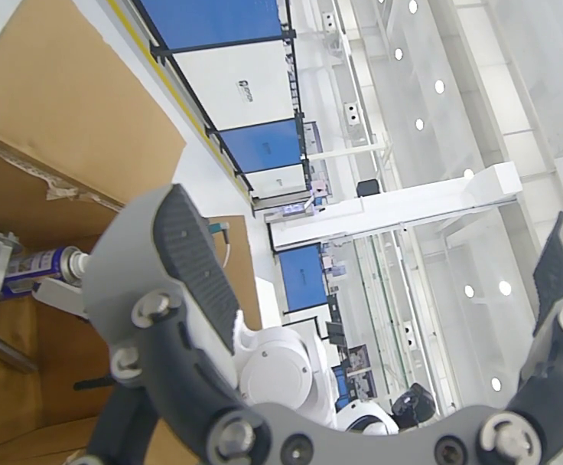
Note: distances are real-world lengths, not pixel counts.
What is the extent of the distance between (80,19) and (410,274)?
7.554m

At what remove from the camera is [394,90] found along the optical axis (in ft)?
24.557

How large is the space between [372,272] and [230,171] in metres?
3.864

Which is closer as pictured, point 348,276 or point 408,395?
point 408,395

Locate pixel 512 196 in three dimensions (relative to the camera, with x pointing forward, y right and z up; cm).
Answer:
(470.5, 329.3, 48.6)

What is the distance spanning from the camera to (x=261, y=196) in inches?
242.68

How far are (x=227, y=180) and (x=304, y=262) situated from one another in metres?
2.535

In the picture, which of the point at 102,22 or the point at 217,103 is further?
the point at 217,103

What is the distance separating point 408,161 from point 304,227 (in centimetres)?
286.4

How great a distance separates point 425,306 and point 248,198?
4.056 meters

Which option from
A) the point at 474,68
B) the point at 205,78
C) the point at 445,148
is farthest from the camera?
the point at 445,148

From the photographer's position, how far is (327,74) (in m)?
7.273

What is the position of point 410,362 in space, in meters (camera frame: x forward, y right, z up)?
(7.011, 2.474, -2.573)

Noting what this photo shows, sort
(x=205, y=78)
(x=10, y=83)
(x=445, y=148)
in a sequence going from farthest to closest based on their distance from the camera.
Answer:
(x=445, y=148)
(x=205, y=78)
(x=10, y=83)

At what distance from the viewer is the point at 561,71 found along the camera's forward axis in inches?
152.74

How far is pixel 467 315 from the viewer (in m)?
6.620

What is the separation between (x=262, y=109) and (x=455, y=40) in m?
4.019

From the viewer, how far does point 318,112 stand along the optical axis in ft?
23.700

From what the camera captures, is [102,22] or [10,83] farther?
[102,22]

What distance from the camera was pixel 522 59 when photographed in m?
4.454

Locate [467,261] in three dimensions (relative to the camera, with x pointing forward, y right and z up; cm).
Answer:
(651.0, 350.8, -60.3)

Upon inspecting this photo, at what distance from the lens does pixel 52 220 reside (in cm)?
44.2

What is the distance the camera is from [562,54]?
379.3cm
